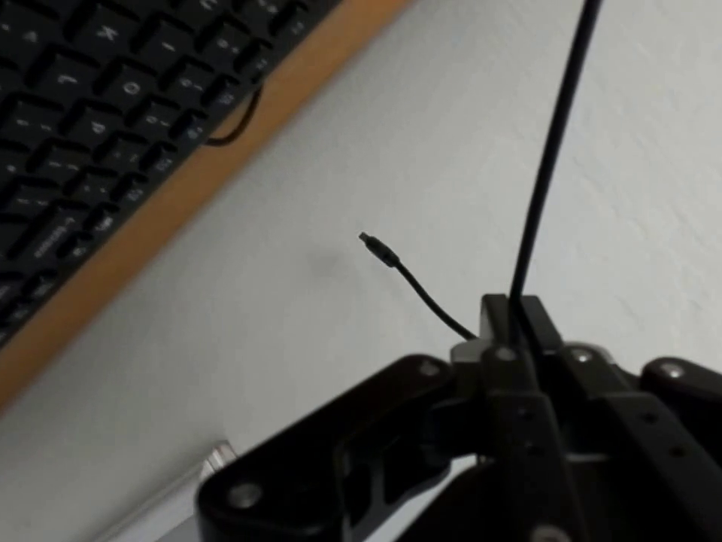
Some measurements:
> Estimate the camera's range to the spot at (531, 452).
approximately 3.4 inches
> Need to know the nearer one: the spot at (176, 320) or the spot at (287, 68).
the spot at (287, 68)
> How far do you reckon the spot at (420, 110) is from the spot at (83, 451)?
approximately 14.1 inches
